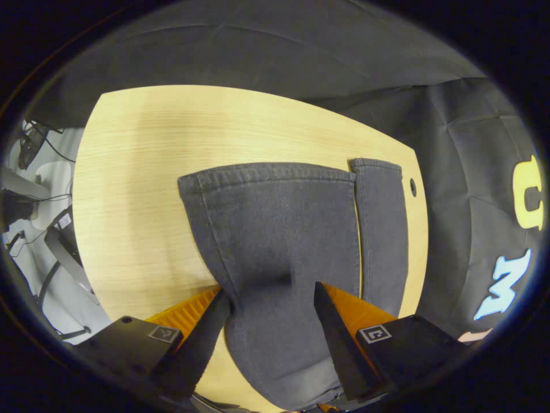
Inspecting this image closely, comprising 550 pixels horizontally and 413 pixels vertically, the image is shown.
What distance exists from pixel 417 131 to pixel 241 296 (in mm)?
1088

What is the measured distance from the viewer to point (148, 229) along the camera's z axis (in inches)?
5.19

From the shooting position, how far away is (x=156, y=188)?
0.462 feet

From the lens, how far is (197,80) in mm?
508

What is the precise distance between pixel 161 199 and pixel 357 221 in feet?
0.876

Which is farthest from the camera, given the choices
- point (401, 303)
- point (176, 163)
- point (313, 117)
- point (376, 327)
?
point (401, 303)

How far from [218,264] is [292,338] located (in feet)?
0.486

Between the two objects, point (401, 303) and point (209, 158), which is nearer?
point (209, 158)

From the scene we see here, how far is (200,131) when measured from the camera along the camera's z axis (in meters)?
0.170

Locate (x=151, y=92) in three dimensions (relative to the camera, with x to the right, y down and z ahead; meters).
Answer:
(-0.147, -0.158, 0.141)

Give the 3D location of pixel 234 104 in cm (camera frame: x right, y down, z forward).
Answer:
(-5.0, -14.6, 19.5)

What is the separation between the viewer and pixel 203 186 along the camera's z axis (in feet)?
0.520

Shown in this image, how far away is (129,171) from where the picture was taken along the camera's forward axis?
0.421ft

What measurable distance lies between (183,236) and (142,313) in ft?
0.332

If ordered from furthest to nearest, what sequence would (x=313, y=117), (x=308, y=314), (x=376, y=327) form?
(x=313, y=117), (x=308, y=314), (x=376, y=327)

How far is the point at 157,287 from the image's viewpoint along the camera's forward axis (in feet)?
0.410

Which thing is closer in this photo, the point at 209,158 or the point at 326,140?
the point at 209,158

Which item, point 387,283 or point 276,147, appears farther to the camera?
point 387,283

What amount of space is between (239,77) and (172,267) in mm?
788

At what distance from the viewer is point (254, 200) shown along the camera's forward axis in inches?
7.13

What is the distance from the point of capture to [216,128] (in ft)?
0.590

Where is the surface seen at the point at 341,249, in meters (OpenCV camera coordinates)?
(0.091, 0.066, 0.234)

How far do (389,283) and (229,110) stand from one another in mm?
450
